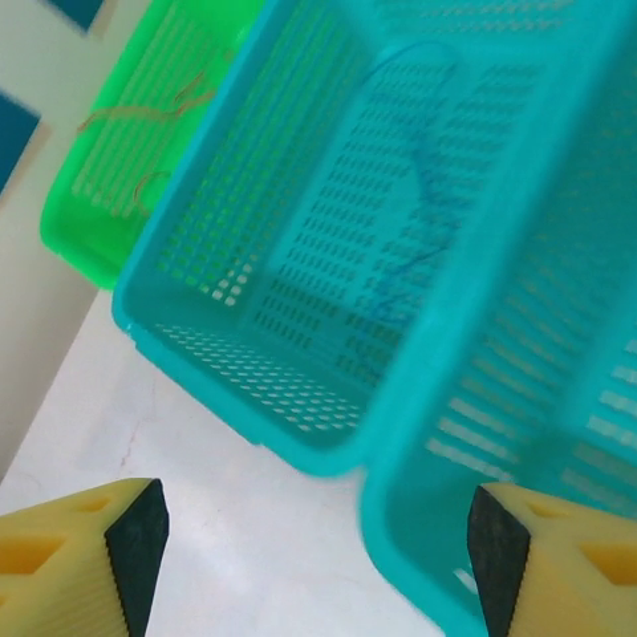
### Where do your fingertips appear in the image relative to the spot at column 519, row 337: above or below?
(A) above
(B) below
B

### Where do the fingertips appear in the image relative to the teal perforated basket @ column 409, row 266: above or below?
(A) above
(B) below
B

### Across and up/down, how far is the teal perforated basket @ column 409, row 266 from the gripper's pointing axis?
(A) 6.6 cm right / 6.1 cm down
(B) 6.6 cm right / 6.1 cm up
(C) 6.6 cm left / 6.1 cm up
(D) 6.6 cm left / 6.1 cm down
A

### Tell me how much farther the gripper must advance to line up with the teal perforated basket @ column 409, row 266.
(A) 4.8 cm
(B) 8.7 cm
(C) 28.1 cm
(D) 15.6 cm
C

